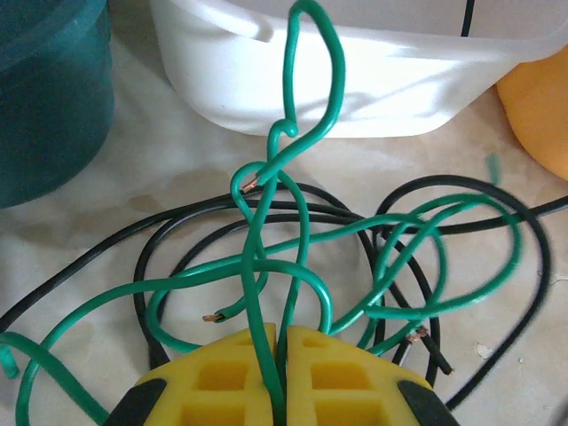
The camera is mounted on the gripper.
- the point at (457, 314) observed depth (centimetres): 13.7
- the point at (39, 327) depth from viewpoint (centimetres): 10.7
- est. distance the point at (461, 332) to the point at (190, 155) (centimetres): 12.8
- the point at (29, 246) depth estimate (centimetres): 11.6
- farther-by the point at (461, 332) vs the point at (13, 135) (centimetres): 5.0
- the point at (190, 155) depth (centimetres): 14.1
